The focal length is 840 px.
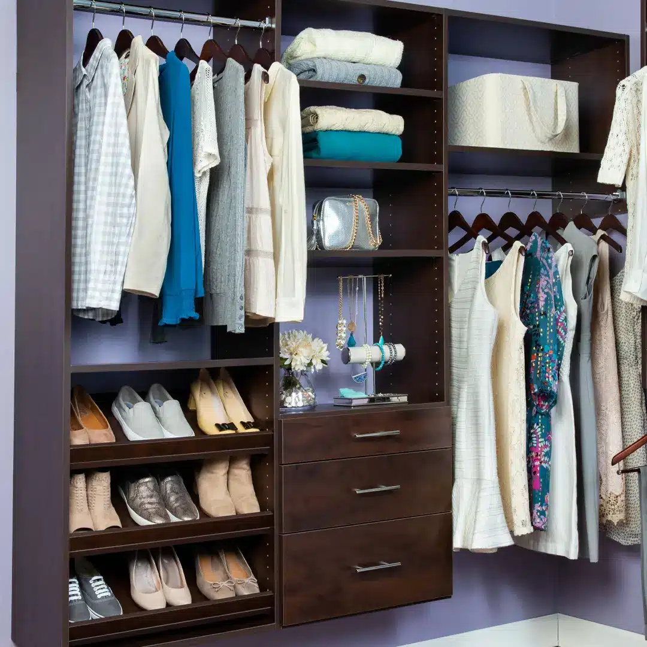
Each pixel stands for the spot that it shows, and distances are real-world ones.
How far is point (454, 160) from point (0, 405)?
1.75 m

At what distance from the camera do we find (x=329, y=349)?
3.01 m

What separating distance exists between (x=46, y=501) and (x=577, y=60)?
2492mm

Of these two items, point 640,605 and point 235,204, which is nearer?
point 235,204

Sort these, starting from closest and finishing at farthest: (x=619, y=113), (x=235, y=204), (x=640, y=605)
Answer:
(x=235, y=204) < (x=619, y=113) < (x=640, y=605)

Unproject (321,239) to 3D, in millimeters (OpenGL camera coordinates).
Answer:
(-7, 261, -2619)

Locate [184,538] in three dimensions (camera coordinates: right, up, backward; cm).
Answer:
(-38, -58, -227)

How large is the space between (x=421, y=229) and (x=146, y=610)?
4.75 feet

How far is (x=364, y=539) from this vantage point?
251cm

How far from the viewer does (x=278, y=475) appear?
2.41 metres

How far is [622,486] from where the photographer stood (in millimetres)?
2912

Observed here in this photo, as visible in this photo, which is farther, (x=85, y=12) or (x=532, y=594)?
(x=532, y=594)

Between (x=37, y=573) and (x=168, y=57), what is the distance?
1455 mm

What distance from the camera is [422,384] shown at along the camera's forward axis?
2.81 meters

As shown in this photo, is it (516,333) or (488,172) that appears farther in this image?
(488,172)

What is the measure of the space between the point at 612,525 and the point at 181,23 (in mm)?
2280

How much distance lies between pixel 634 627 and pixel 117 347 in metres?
2.18

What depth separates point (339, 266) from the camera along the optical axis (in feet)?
9.82

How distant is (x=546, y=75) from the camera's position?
3398 millimetres

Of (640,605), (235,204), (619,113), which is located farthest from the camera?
(640,605)

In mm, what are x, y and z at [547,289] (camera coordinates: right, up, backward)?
(732, 113, -2746)

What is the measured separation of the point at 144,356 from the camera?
2.70 metres

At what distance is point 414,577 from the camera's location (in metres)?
2.60
